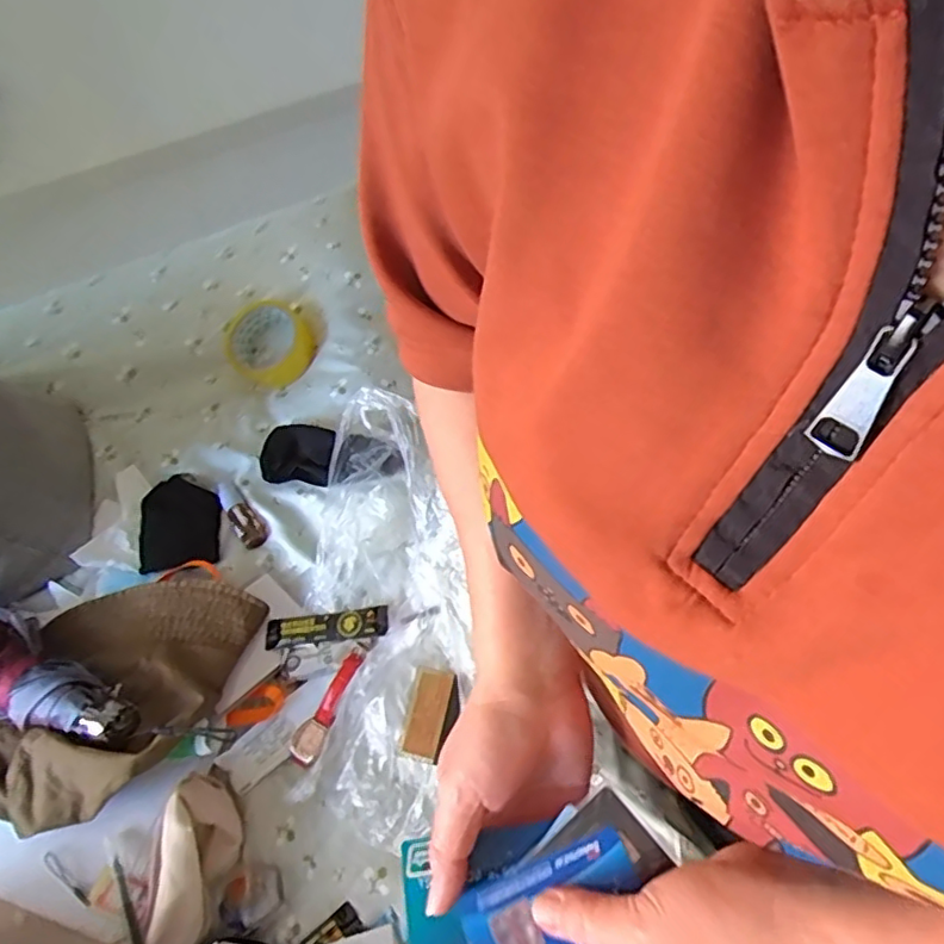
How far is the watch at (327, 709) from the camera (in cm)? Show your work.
Endpoints: (361, 645), (296, 763)
Real span ≈ 12.6 cm
Apparent span = sqrt((361 - 296)^2 + (763 - 645)^2) = 135 px
Focal length ≈ 690 px
Depth = focal length * real span / apparent span = 690 * 12.6 / 135 = 64.4 cm
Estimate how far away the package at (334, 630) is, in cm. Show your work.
Endpoints: (265, 637), (388, 620)
Real span ≈ 12.1 cm
Apparent span = sqrt((388 - 265)^2 + (637 - 620)^2) = 124 px
Depth = focal length * real span / apparent span = 690 * 12.1 / 124 = 67.3 cm
